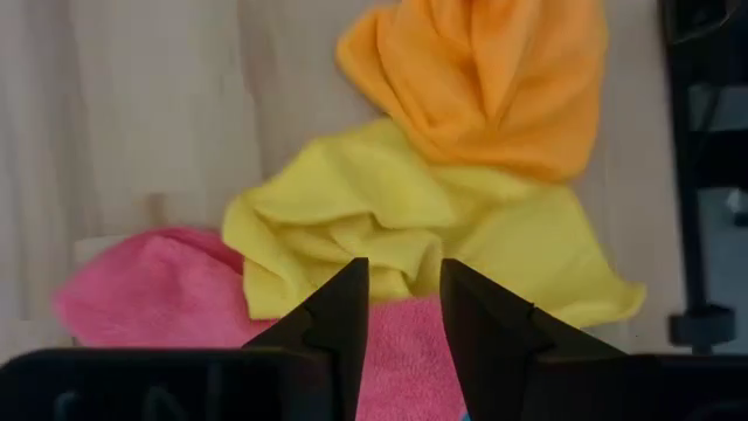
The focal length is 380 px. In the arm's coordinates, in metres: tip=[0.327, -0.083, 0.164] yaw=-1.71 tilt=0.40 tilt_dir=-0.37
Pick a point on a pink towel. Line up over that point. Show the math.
Pink towel: at (397, 352)
Where the gripper would land: (368, 250)
Offset right in the picture: about 0.013 m
Offset up in the picture: about -0.058 m
Picture right, in the arm's axes = (cos(yaw), sin(yaw)) = (cos(-1.71), sin(-1.71)) = (-0.139, -0.990)
Picture up, in the arm's axes = (-sin(yaw), cos(yaw)) = (0.990, -0.139)
Move = offset right * picture right + offset up * picture up = 0.013 * (-0.139, -0.990) + (-0.058) * (0.990, -0.139) = (-0.059, -0.005) m
Target = tip + move = (0.327, -0.083) + (-0.059, -0.005) = (0.268, -0.088) m
Length of the move = sqrt((-0.059)^2 + (-0.005)^2) = 0.059 m
Lined up before moving (within 0.02 m)? 0.059 >= 0.02, so no
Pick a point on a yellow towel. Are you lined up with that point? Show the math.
Yellow towel: at (352, 222)
Where the gripper would land: (368, 250)
Offset right in the picture: about -0.013 m
Offset up in the picture: about 0.019 m
Picture right, in the arm's axes = (cos(yaw), sin(yaw)) = (cos(-1.71), sin(-1.71)) = (-0.139, -0.990)
Picture up, in the arm's axes = (-sin(yaw), cos(yaw)) = (0.990, -0.139)
Move = offset right * picture right + offset up * picture up = -0.013 * (-0.139, -0.990) + 0.019 * (0.990, -0.139) = (0.021, 0.010) m
Target = tip + move = (0.327, -0.083) + (0.021, 0.010) = (0.348, -0.073) m
Length of the move = sqrt(0.021^2 + 0.010^2) = 0.023 m
Lined up (within 0.02 m)? 0.023 >= 0.02, so no
